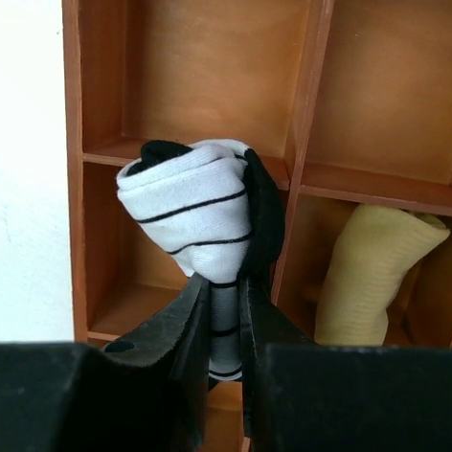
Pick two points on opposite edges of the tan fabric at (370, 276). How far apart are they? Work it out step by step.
True size ≈ 3.2 cm
Opposite edges: (333, 253), (396, 292)
Size in the image = √((396 − 333)² + (292 − 253)²) = 74 px
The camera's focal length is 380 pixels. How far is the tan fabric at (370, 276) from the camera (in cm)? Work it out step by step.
Distance from the camera = focal length × true size ÷ size in the image = 380 × 3.2 ÷ 74 = 16.4 cm
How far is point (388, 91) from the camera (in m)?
0.17
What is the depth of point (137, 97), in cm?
17.5
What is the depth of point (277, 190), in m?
0.14
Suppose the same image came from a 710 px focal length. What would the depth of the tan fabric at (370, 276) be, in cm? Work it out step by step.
Distance from the camera = focal length × true size ÷ size in the image = 710 × 3.2 ÷ 74 = 30.7 cm
